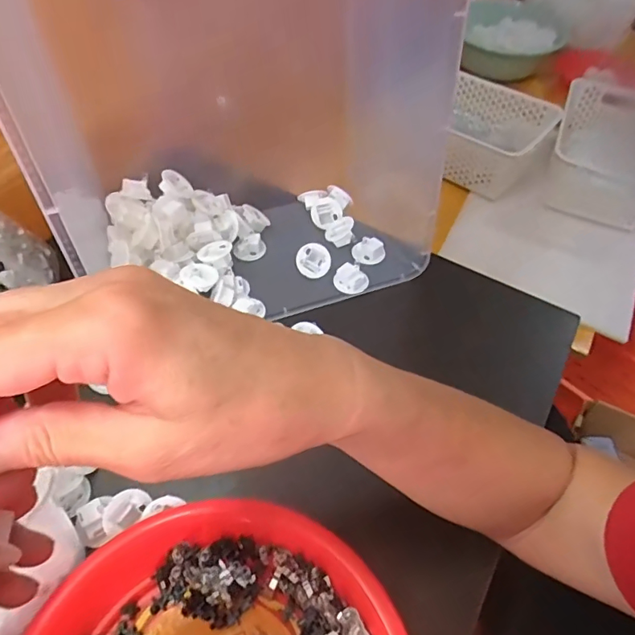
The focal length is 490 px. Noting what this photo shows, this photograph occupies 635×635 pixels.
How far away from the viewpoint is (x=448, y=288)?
502 mm

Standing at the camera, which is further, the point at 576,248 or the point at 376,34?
the point at 576,248

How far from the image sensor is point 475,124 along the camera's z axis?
1.007m

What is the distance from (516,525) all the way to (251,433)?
0.206 m

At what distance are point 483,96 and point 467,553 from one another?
923mm

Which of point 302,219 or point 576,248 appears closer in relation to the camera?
point 302,219

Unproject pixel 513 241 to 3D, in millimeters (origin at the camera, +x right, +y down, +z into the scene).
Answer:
(392, -152, 973)

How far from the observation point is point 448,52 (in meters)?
0.357

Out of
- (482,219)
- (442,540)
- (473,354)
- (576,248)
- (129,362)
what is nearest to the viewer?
(129,362)

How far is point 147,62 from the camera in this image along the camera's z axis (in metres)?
0.530

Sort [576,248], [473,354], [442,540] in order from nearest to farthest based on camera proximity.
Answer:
[442,540] → [473,354] → [576,248]

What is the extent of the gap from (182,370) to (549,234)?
923mm

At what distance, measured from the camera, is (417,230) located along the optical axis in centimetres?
46.2

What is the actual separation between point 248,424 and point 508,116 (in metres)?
1.006

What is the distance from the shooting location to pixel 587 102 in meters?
1.019

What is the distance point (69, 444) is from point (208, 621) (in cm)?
21.4

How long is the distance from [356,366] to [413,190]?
30.2 cm

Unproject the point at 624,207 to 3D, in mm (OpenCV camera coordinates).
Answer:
(566, -202, 894)

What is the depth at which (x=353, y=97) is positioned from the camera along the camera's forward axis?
47.3 centimetres

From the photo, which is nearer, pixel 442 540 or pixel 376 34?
pixel 442 540

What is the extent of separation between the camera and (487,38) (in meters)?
1.286

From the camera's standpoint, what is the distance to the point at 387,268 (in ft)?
1.602

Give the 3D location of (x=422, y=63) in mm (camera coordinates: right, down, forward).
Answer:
(83, -201, 386)
